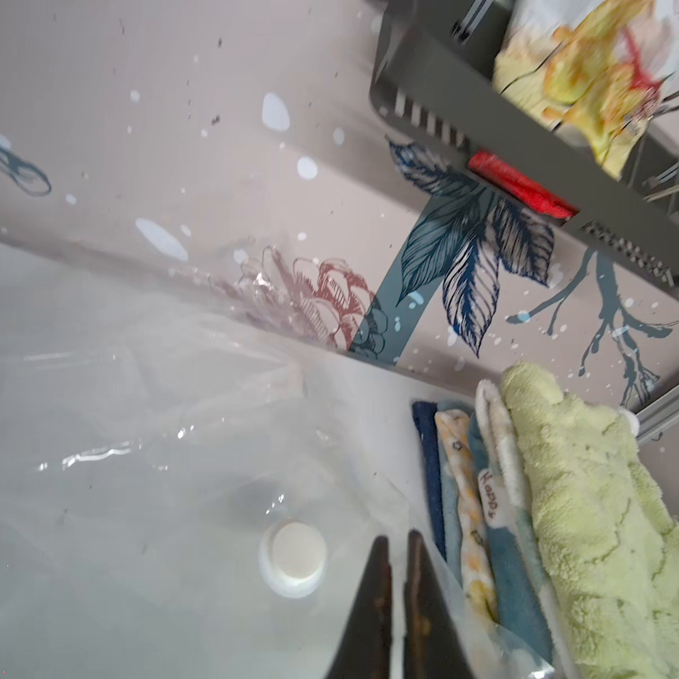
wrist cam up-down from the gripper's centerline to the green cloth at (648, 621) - Down 247 millimeters
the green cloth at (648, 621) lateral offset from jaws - Right 205 millimeters
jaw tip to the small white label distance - 337 millimeters
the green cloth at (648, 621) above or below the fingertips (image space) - Below
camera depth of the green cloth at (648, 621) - 308 millimeters
